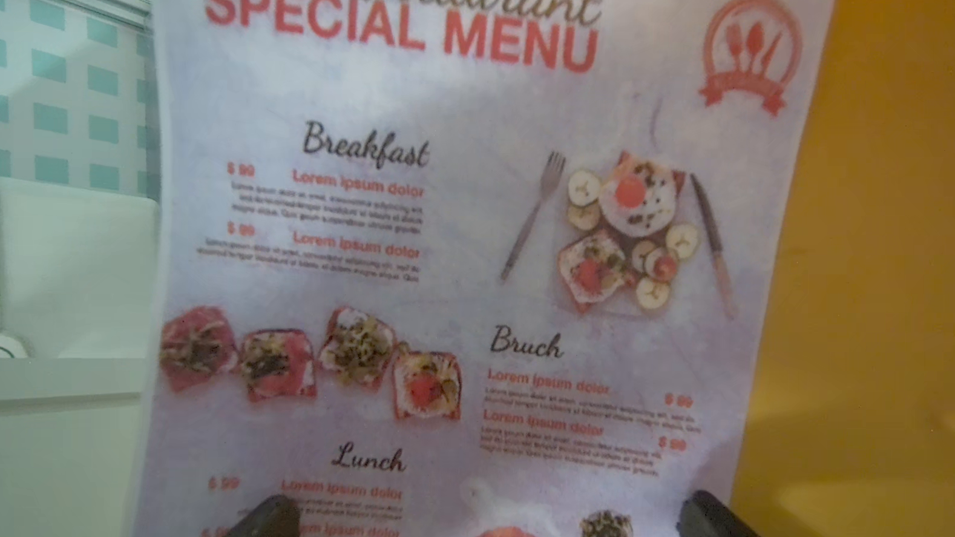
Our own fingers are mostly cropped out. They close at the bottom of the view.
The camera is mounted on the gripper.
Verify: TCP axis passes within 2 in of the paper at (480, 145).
No.

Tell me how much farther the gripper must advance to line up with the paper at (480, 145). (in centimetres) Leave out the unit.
3.3

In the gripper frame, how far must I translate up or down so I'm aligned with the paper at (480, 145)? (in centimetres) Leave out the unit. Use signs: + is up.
7.5

